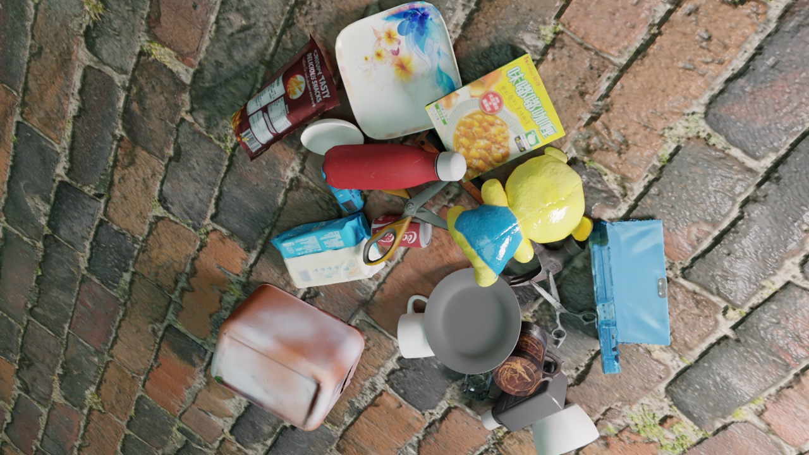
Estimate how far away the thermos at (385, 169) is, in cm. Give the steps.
Edges: (322, 166), (466, 166)
Physical size across the view ≈ 22.6 cm
Apparent size = 466 − 322 = 144 px
Focal length ≈ 580 px
Depth = focal length × physical size ÷ apparent size = 580 × 22.6 ÷ 144 = 91.0 cm
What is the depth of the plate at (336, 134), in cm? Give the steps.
Edges: (301, 143), (357, 127)
Physical size across the view ≈ 9.6 cm
Apparent size = √((357 − 301)² + (143 − 127)²) = 58 px
Depth = focal length × physical size ÷ apparent size = 580 × 9.6 ÷ 58 = 96.0 cm
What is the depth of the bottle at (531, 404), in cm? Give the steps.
Edges: (481, 420), (566, 389)
Physical size across the view ≈ 16.5 cm
Apparent size = √((566 − 481)² + (420 − 389)²) = 90 px
Depth = focal length × physical size ÷ apparent size = 580 × 16.5 ÷ 90 = 106.3 cm
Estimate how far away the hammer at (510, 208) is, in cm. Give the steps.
Edges: (452, 239), (580, 177)
Physical size across the view ≈ 23.1 cm
Apparent size = √((580 − 452)² + (239 − 177)²) = 142 px
Depth = focal length × physical size ÷ apparent size = 580 × 23.1 ÷ 142 = 94.4 cm
